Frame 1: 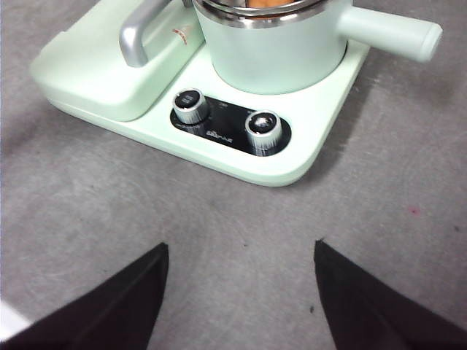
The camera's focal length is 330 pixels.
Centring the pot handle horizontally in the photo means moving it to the left.
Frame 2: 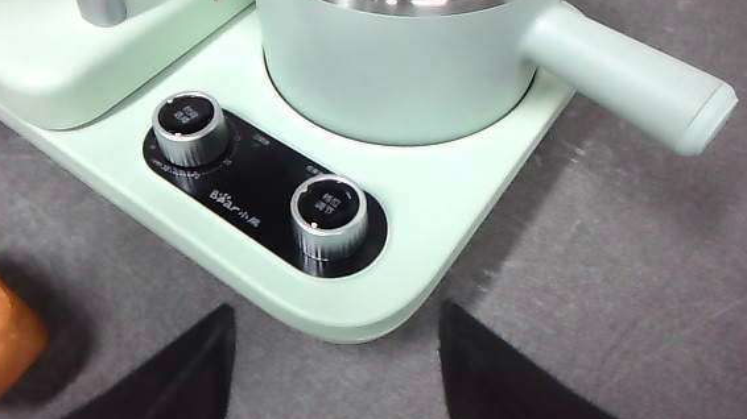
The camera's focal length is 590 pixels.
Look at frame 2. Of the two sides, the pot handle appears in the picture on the right.
